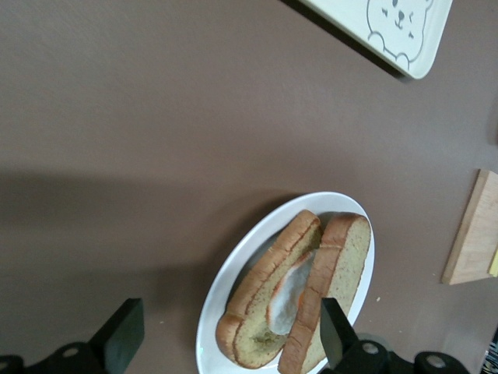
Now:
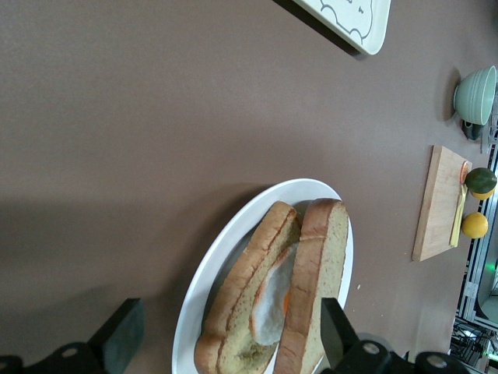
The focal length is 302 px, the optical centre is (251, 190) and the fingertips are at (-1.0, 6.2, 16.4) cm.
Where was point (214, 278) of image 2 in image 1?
[241, 268]
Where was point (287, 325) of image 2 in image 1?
[298, 319]
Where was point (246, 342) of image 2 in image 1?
[261, 328]
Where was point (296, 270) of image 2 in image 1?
[312, 273]
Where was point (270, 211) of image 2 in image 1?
[296, 217]
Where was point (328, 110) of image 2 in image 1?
[366, 128]
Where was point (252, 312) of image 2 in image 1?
[269, 303]
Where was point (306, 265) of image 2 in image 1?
[321, 269]
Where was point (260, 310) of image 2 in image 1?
[276, 302]
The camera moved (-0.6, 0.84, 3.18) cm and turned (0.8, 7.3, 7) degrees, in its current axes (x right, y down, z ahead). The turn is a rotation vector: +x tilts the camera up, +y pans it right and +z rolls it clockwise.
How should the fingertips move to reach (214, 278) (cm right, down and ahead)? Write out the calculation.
Same point in image 1: (241, 268)
Lens distortion: small
Without the rotation = (241, 268) rotated by (-0.8, -7.3, -7) degrees = (212, 276)
Shift in x = 212 - 214 = -2 px, too small to triangulate
Depth by eye ≈ 20.7 cm
Right of the camera = (x - centre x) · depth / focal length = (214 - 251) · 20.7 / 302 = -2.5 cm
Down from the camera = (y - centre y) · depth / focal length = (278 - 190) · 20.7 / 302 = 6.0 cm
From the fingertips = (right, down, depth) - fingertips = (-2.5, 6.0, 20.7) - (-1.0, 6.2, 16.4) = (-1.5, -0.2, 4.3) cm
Between the fingers? no
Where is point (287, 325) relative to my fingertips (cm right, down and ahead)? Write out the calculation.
Same point in image 1: (298, 319)
Lens distortion: small
Without the rotation = (298, 319) rotated by (-0.8, -7.3, -7) degrees = (275, 318)
Shift in x = 275 - 287 = -12 px
Pixels from centre = 275 - 251 = 24 px
Depth = (focal length · move right - pixels from centre · move ahead) / shift = (302 · (-0.6) - 24 · 3.18) / (-12) = (-181.2 - 76.32) / (-12) = -257.52 / (-12) = 21.5 cm
Right of the camera = (x - centre x) · depth / focal length = (287 - 251) · 21.5 / 302 = 2.6 cm
Down from the camera = (y - centre y) · depth / focal length = (325 - 190) · 21.5 / 302 = 9.6 cm
From the fingertips = (right, down, depth) - fingertips = (2.6, 9.6, 21.5) - (-1.0, 6.2, 16.4) = (3.6, 3.4, 5.1) cm
Between the fingers? no
